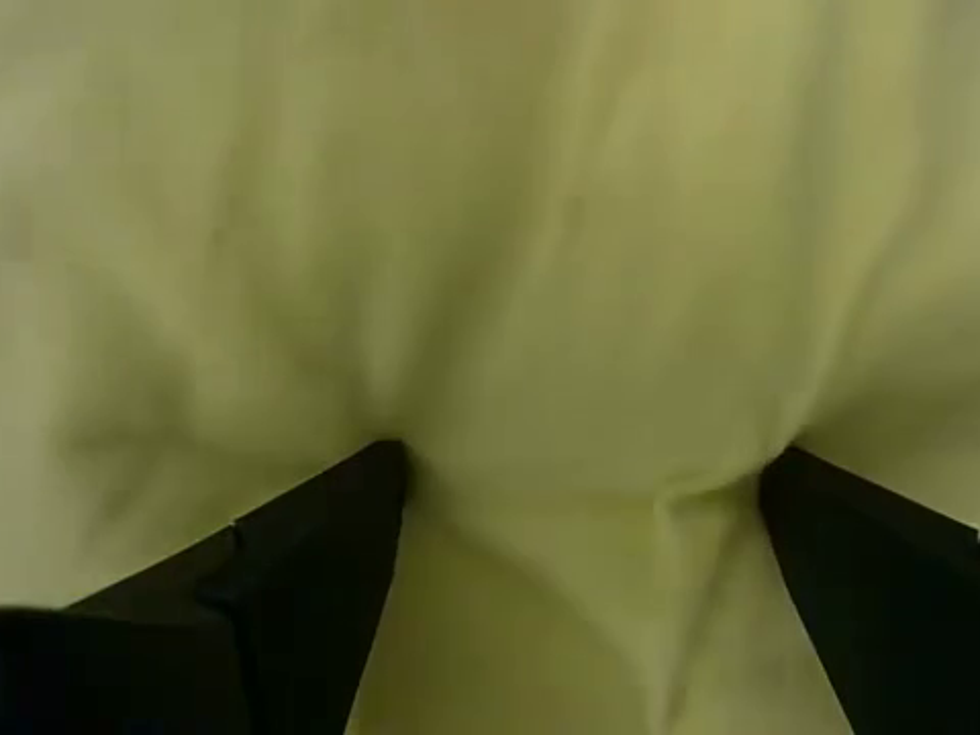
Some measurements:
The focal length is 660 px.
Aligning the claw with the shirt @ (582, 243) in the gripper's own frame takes 0cm left and 4cm up.
